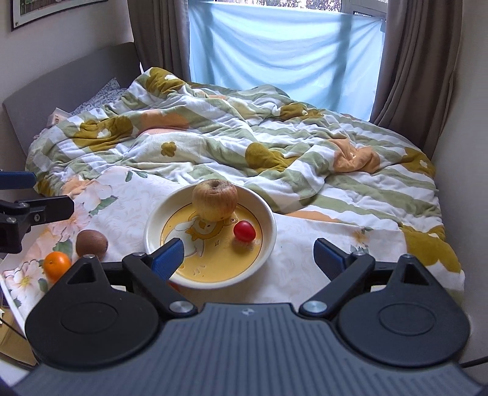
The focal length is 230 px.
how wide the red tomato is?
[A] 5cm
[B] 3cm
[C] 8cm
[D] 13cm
B
